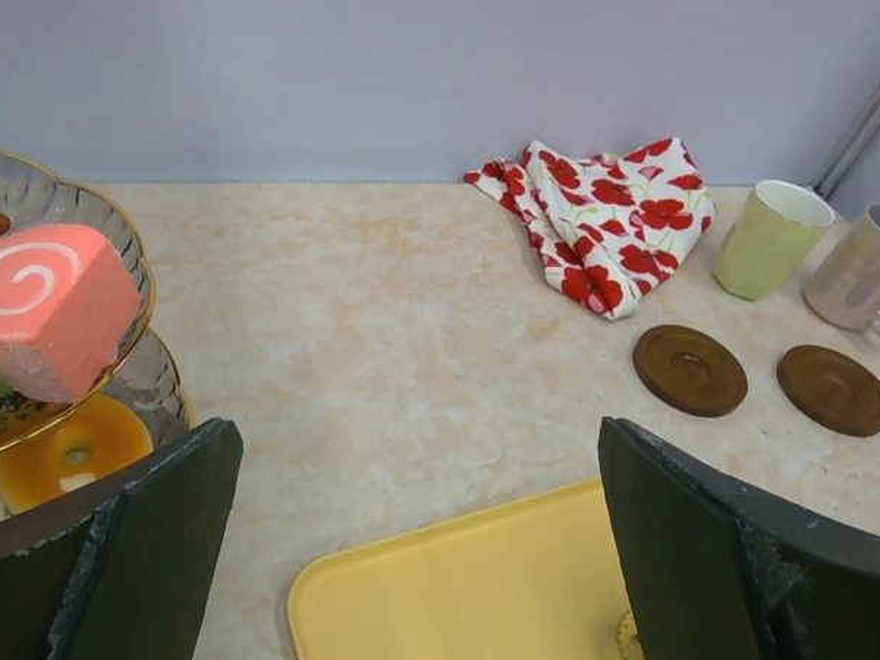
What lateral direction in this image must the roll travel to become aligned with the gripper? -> right
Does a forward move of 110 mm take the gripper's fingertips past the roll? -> yes
